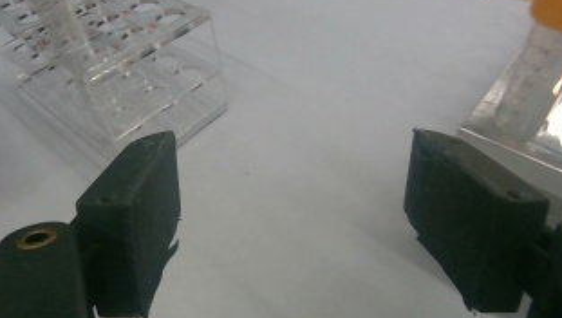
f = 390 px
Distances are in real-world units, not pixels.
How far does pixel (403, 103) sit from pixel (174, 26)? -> about 0.153 metres
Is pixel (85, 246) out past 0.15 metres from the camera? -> no
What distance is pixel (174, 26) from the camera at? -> about 0.207 metres
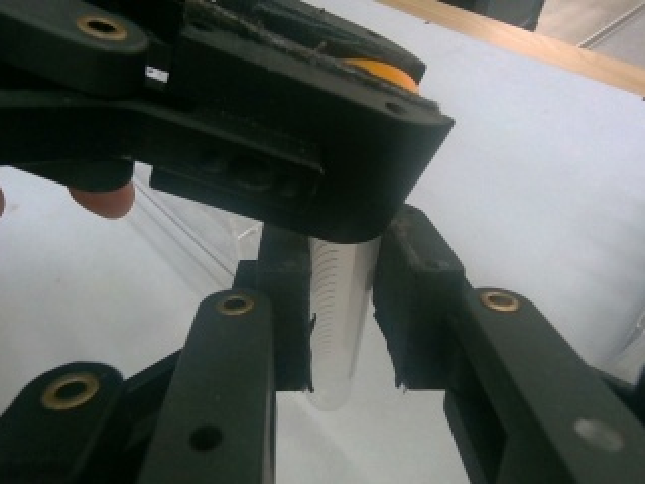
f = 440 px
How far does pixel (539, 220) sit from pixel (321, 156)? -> about 0.213 metres
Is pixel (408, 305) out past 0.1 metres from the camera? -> no
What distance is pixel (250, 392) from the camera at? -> about 0.055 metres
